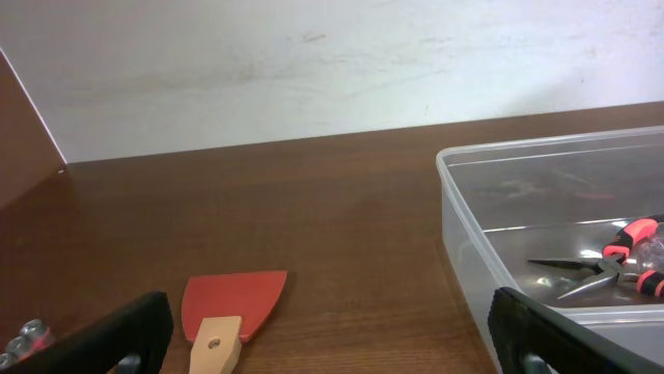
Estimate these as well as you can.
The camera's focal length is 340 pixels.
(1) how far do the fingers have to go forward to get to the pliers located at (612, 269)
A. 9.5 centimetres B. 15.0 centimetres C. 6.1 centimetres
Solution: B
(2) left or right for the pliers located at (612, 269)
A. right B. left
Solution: A
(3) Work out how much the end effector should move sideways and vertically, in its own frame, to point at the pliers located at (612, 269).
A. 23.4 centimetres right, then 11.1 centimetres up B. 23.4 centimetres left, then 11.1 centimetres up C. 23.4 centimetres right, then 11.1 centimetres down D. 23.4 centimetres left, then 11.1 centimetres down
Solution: C
